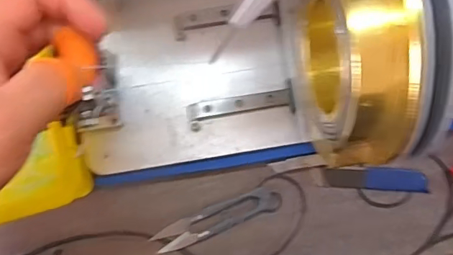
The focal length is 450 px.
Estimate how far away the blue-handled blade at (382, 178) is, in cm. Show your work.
Opposite edges: (322, 177), (428, 181)
Real size ≈ 8.9 cm
Size in pixels = √((428 - 322)² + (181 - 177)²) = 106 px
Depth = focal length · real size / size in pixels = 450 · 8.9 / 106 = 37.8 cm
